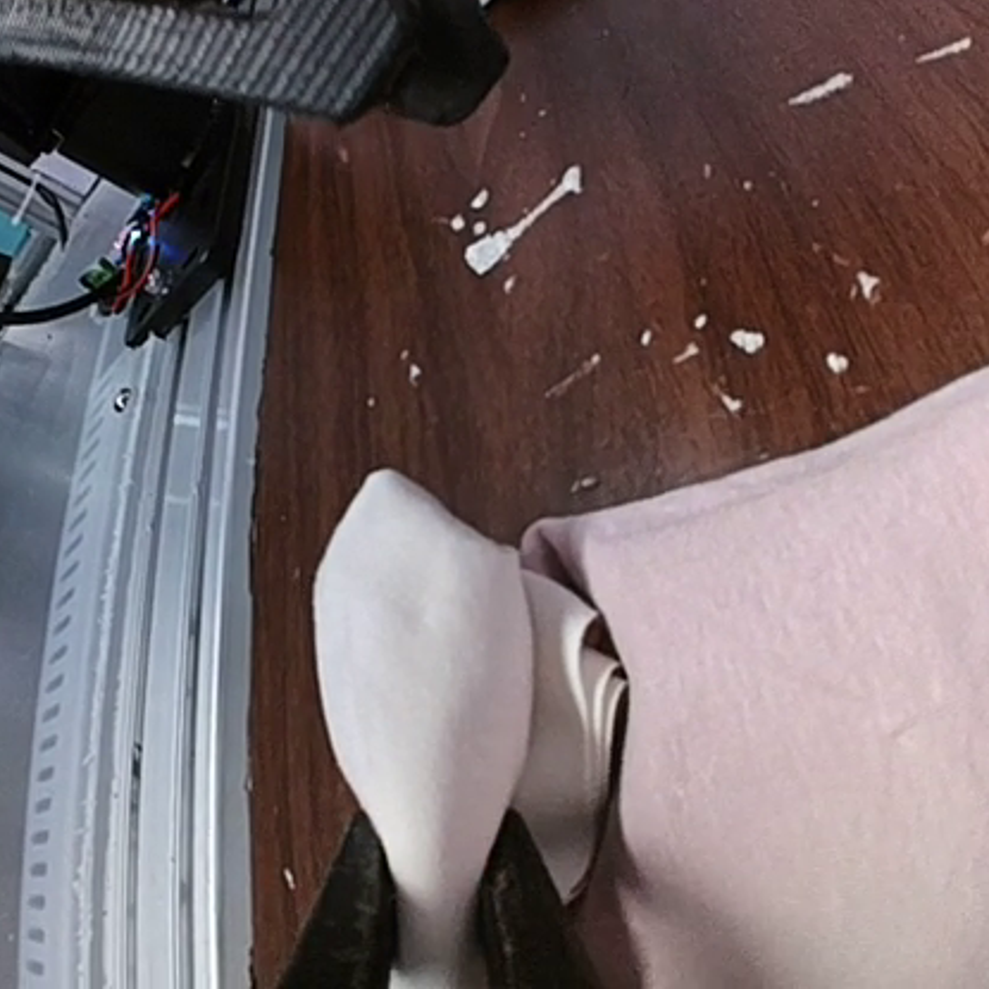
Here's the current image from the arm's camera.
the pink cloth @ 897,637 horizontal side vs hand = right
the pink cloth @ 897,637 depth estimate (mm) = 73
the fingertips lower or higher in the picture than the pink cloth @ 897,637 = lower
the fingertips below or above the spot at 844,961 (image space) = above
